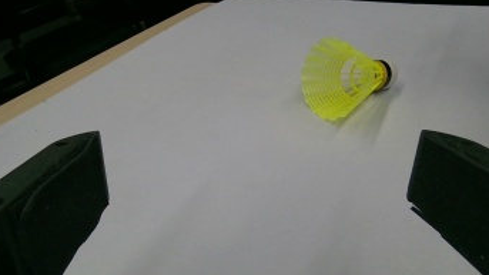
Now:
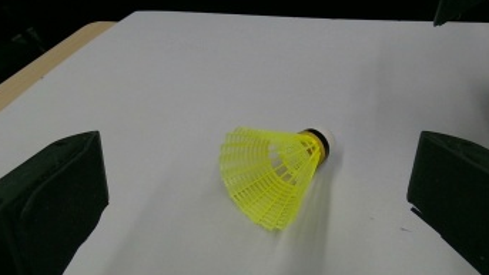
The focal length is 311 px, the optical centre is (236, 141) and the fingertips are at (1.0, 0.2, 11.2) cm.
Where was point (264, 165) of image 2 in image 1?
[336, 83]
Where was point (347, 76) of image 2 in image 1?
[419, 41]
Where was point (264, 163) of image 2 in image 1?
[336, 81]
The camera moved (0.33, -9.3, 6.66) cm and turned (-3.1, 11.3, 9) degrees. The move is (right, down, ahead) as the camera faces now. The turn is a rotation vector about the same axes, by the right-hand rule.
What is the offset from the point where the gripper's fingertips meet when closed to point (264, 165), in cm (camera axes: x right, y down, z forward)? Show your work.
In image 1: (336, 83)
Lens distortion: small
Without the rotation = (336, 83) rotated by (3.1, -11.3, -9) degrees = (261, 58)
Disparity in y = 58 - 165 = -107 px
Pixels from centre = 58 - 141 = -83 px
Depth = (focal length × move down - pixels from centre × move ahead) / disparity = (311 × (-9.3) - (-83) × 6.66) / (-107) = (-2892.3 - (-552.78)) / (-107) = -2339.52 / (-107) = 21.9 cm
Right of the camera = (x - centre x) × depth / focal length = (264 - 236) × 21.9 / 311 = 2.0 cm
Down from the camera = (y - centre y) × depth / focal length = (165 - 141) × 21.9 / 311 = 1.7 cm
From the fingertips = (right, down, depth) - fingertips = (2.0, 1.7, 21.9) - (1.0, 0.2, 11.2) = (1.0, 1.5, 10.7) cm
Between the fingers? no
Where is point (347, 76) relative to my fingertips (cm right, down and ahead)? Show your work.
In image 1: (419, 41)
Lens distortion: small
Without the rotation = (419, 41) rotated by (3.1, -11.3, -9) degrees = (330, 10)
Disparity in y = 10 - 76 = -66 px
Pixels from centre = 10 - 141 = -131 px
Depth = (focal length × move down - pixels from centre × move ahead) / disparity = (311 × (-9.3) - (-131) × 6.66) / (-66) = (-2892.3 - (-872.46)) / (-66) = -2019.84 / (-66) = 30.6 cm
Right of the camera = (x - centre x) × depth / focal length = (347 - 236) × 30.6 / 311 = 10.9 cm
Down from the camera = (y - centre y) × depth / focal length = (76 - 141) × 30.6 / 311 = -6.4 cm
From the fingertips = (right, down, depth) - fingertips = (10.9, -6.4, 30.6) - (1.0, 0.2, 11.2) = (9.9, -6.6, 19.4) cm
Between the fingers? no
